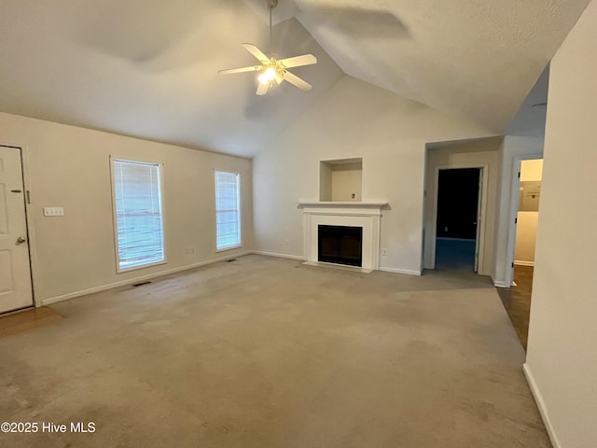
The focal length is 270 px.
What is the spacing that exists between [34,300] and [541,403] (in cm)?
521

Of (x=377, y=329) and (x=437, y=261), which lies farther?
(x=437, y=261)

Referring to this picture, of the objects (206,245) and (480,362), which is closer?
(480,362)

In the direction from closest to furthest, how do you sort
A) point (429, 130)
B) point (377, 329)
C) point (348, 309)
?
point (377, 329) < point (348, 309) < point (429, 130)

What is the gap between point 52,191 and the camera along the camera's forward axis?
3.55m

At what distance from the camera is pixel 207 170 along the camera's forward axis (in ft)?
18.5

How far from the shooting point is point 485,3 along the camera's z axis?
1.54m

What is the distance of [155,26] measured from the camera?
2.88m

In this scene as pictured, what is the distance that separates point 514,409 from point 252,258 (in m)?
5.17

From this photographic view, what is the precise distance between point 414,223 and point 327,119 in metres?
2.68

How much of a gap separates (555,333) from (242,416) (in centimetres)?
193

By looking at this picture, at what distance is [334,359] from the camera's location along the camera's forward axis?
2.29 meters

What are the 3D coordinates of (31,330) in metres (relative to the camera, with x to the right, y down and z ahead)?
(-2.79, 1.11, 2.81)

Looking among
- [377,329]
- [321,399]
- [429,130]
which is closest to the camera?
[321,399]

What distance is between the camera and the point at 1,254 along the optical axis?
3203 mm

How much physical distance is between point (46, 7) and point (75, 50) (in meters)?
0.44

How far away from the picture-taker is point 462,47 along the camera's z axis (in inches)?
82.1

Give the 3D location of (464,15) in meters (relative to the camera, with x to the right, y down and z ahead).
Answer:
(1.05, -1.33, 1.71)

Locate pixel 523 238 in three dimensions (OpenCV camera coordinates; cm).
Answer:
(454, 29, 544)

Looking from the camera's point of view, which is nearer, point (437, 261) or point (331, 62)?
point (331, 62)

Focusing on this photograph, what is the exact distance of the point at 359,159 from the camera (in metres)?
5.38

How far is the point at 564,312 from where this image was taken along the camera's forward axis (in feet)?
4.80

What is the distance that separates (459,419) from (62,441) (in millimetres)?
2327
